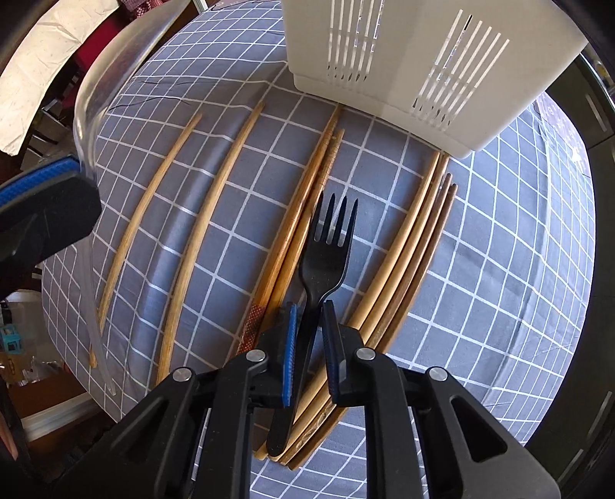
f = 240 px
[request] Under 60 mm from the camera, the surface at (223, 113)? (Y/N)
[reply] N
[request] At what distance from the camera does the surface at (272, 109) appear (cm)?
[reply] Looks like 14.1 cm.
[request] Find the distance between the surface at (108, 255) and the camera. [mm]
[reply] Maybe 141 mm.
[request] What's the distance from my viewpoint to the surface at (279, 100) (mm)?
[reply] The camera is 142 mm from the surface at (279, 100).
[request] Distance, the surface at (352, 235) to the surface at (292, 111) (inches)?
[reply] Close to 3.7 in.
